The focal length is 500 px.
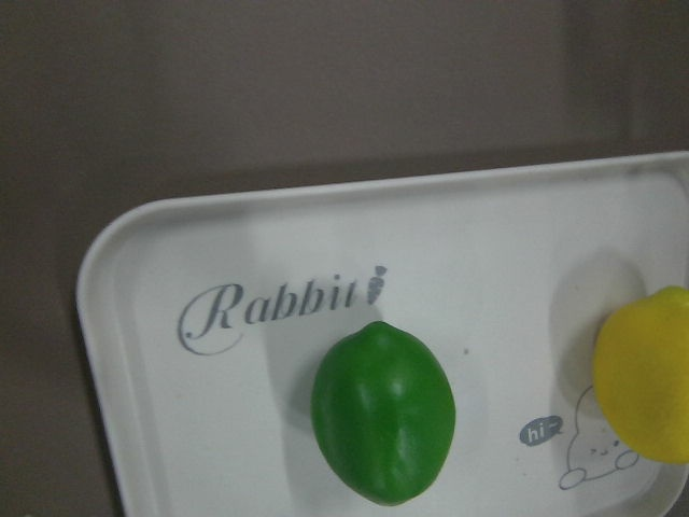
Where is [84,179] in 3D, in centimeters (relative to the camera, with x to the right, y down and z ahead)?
(-9.0, -2.8, 17.2)

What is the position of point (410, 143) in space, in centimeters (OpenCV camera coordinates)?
(2.8, -5.0, 21.2)

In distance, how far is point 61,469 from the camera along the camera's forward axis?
7.51 inches

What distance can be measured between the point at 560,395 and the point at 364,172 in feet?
0.54

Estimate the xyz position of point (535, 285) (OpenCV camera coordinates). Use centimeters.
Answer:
(9.5, 1.2, 24.9)

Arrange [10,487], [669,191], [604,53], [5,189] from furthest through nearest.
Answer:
[669,191], [604,53], [10,487], [5,189]

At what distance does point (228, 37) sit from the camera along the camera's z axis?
17.9 centimetres

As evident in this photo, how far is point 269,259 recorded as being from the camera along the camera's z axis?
200 millimetres

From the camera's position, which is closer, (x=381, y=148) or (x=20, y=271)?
(x=20, y=271)

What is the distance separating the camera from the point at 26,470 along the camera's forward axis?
0.19 meters

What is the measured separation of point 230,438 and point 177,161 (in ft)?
0.38

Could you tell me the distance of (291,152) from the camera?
0.20 meters

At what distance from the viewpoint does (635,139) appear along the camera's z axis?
0.25 meters

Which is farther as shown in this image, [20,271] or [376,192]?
[376,192]

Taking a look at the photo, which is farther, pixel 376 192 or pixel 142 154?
pixel 376 192

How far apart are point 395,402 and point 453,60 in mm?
141

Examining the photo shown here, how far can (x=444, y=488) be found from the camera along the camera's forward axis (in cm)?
25.6

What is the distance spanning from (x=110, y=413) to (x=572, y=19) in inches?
9.97

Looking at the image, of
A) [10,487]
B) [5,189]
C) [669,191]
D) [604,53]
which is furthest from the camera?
[669,191]

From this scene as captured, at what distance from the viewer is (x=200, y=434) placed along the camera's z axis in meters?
0.21

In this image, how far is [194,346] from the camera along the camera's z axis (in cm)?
19.7

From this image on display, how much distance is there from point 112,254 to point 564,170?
0.20 m

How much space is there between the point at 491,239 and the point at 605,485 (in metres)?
0.18
